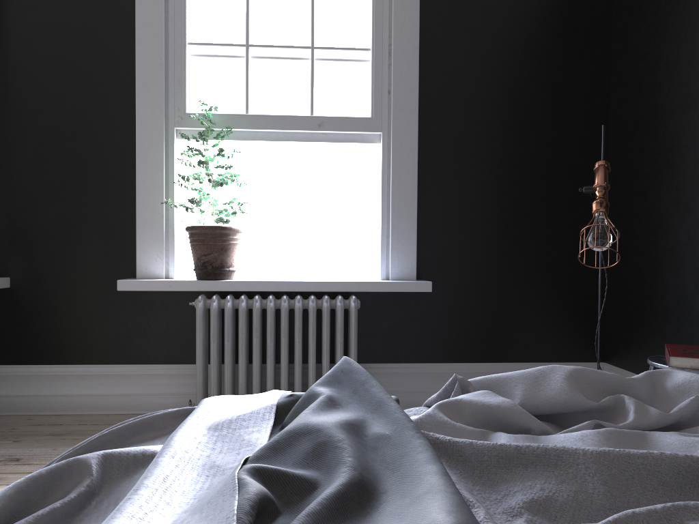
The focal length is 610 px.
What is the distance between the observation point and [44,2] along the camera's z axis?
3966 mm

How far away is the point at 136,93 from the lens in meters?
3.89

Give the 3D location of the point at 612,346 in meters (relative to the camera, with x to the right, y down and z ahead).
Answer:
(1.83, 0.51, 4.22)

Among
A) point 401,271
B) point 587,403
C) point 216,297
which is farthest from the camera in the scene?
point 401,271

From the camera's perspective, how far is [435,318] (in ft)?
13.9

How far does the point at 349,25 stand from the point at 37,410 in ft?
10.8

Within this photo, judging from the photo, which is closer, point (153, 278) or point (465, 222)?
point (153, 278)

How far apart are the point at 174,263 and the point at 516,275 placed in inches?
92.3

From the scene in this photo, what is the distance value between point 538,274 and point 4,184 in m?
3.67

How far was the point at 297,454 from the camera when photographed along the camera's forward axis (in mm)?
1059

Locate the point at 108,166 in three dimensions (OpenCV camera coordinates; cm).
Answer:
(-160, -72, 403)

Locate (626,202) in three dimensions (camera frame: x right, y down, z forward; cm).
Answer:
(185, -48, 405)

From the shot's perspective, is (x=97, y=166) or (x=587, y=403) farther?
(x=97, y=166)

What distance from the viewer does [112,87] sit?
4.02 m

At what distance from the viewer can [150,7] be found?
3.88m

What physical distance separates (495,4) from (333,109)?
1.36 metres

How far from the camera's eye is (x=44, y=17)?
3972mm

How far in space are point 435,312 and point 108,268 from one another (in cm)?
224

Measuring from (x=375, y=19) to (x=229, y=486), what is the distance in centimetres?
372

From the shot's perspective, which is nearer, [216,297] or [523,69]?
[216,297]

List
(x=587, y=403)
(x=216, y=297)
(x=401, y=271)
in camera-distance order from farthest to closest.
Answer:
(x=401, y=271)
(x=216, y=297)
(x=587, y=403)

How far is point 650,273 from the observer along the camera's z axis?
3.76 m

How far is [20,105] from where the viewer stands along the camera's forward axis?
157 inches
